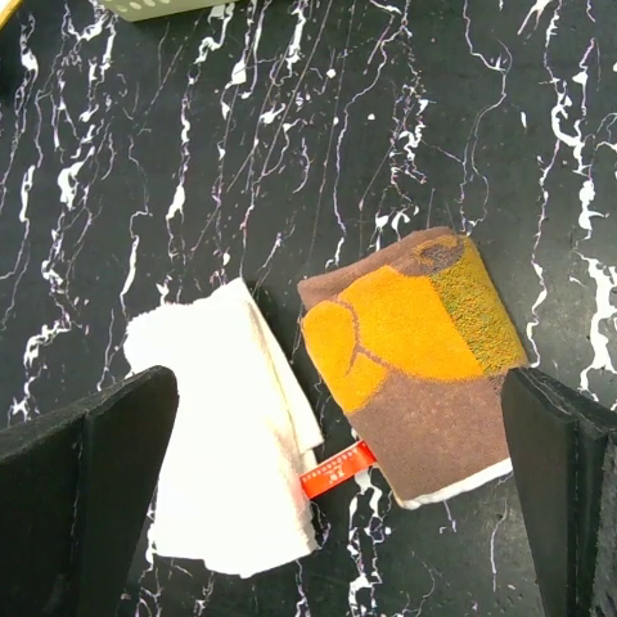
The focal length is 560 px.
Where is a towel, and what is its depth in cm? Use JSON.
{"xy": [233, 507], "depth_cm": 33.7}
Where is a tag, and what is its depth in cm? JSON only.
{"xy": [354, 459], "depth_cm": 33.8}
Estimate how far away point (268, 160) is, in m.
0.410
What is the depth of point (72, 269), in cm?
47.5
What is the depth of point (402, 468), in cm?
31.0
